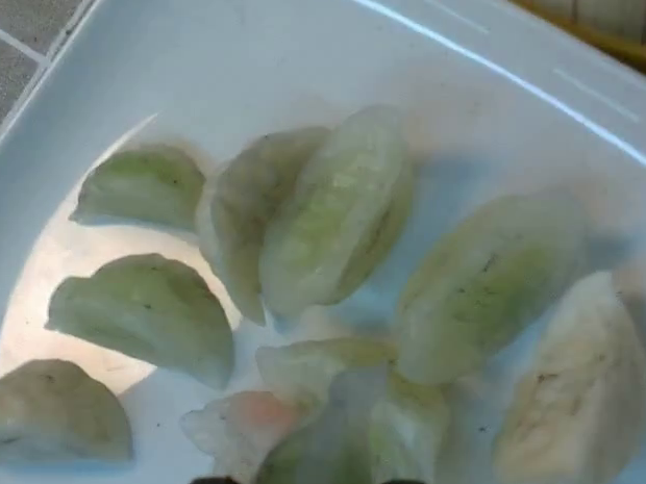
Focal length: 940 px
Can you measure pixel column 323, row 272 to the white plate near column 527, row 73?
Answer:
3.2 inches.
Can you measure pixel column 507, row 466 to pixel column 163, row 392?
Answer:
4.3 inches.
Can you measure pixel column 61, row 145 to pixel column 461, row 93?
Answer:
5.1 inches.
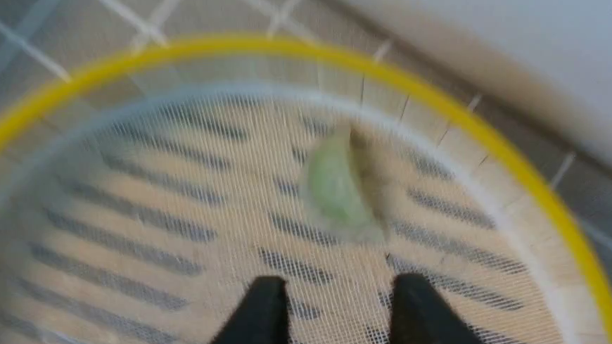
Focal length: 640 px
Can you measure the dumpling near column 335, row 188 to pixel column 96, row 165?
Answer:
4.1 inches.
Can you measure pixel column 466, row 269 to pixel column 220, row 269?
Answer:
4.0 inches.
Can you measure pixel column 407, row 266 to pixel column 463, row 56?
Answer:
4.1 inches.
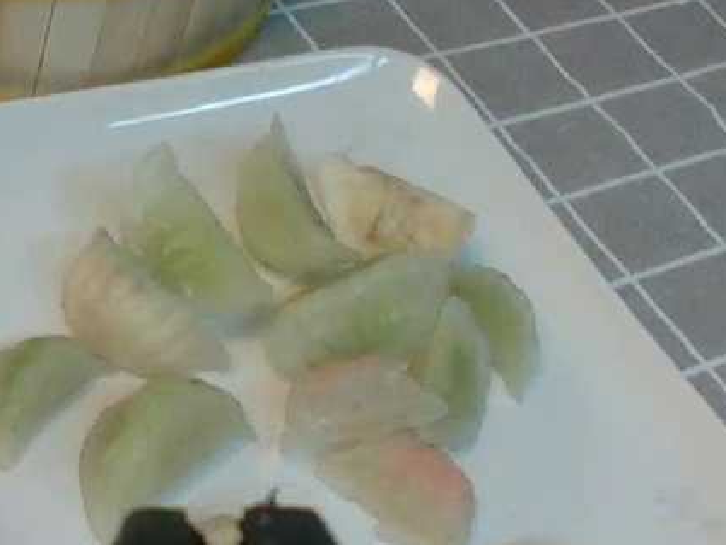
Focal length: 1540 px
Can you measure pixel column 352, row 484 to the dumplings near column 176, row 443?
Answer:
2.2 inches.
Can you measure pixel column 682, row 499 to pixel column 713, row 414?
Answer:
1.2 inches.
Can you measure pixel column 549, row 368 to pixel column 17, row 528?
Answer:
7.3 inches.
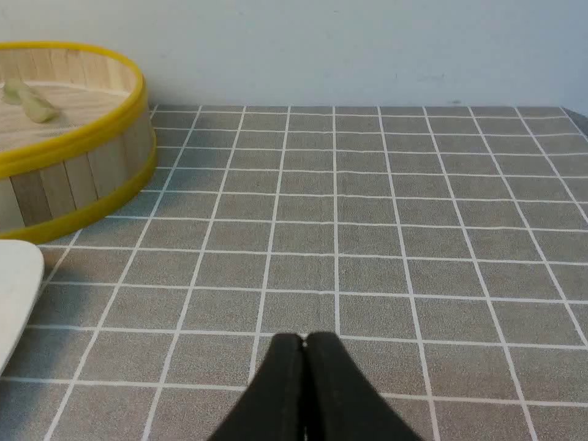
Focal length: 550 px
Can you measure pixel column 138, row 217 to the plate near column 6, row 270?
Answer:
4.4 inches.
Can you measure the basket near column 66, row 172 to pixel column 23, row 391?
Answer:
6.1 inches.
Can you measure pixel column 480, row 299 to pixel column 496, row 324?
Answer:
0.9 inches.
